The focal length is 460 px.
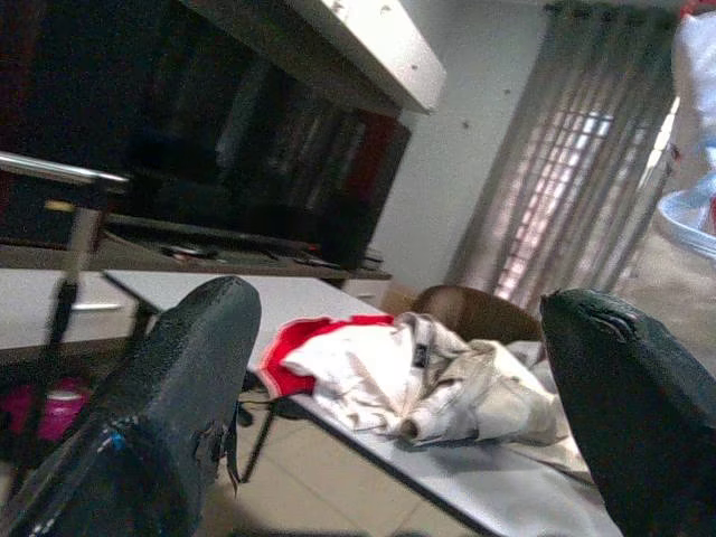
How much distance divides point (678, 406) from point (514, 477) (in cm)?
67.9

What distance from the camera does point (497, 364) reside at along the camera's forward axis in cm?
77.8

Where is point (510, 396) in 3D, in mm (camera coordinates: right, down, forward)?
(230, 206, 720)

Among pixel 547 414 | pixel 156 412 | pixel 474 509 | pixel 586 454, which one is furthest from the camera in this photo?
pixel 547 414

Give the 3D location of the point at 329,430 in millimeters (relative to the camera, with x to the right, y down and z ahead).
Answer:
(-49, 223, 620)

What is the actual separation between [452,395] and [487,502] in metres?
0.142

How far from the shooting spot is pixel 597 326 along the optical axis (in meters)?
0.080

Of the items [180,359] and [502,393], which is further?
[502,393]

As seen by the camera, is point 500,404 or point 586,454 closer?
point 586,454

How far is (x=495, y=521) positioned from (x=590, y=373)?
54.2 centimetres

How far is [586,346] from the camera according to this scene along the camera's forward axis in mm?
81

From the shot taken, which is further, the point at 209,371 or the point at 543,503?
the point at 543,503

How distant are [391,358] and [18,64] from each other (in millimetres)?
951

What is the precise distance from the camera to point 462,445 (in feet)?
2.288

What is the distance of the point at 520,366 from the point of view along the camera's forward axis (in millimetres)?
804

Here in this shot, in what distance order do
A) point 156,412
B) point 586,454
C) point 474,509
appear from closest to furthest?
point 156,412 < point 586,454 < point 474,509

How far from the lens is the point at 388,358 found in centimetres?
72.2

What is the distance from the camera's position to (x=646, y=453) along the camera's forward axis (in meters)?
0.069

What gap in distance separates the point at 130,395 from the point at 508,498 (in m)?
0.644

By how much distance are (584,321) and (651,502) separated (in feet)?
0.096

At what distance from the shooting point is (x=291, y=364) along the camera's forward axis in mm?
638

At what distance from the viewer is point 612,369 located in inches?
2.97

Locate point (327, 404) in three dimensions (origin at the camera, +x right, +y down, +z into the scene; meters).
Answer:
(-0.053, 0.193, 0.637)
